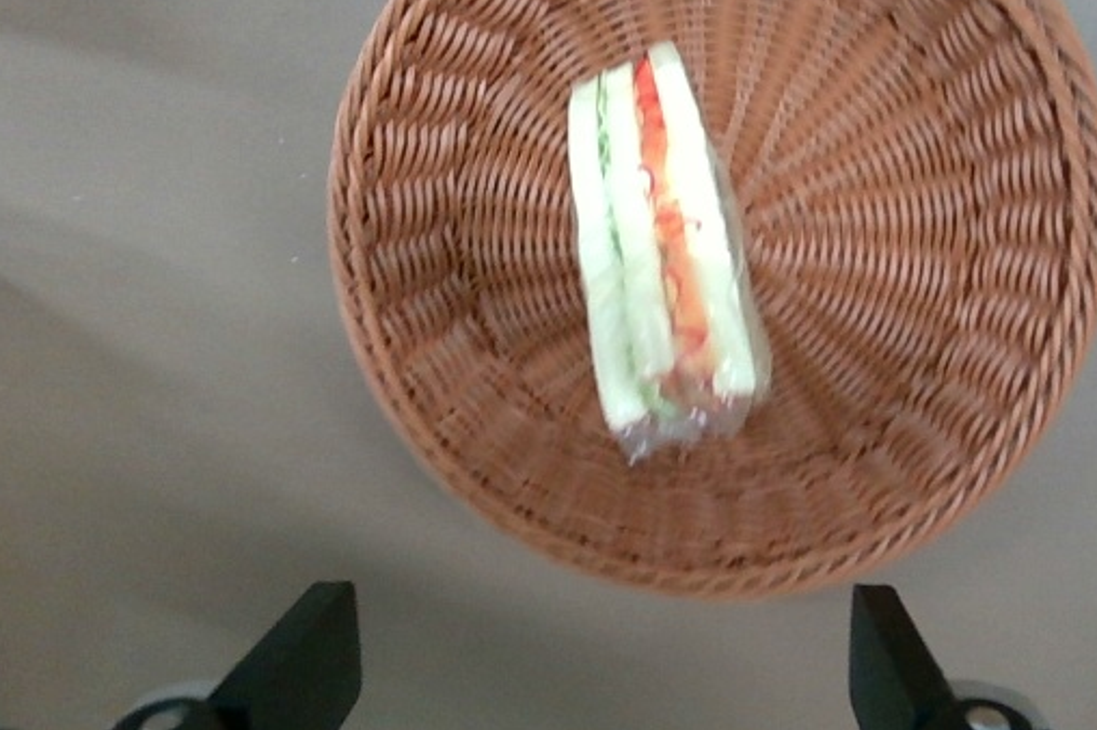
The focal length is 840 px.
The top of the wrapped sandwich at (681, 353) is 5.1 inches above the work surface.
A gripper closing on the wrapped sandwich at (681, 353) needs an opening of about 2.1 inches.
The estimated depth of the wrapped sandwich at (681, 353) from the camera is 10.0 inches.
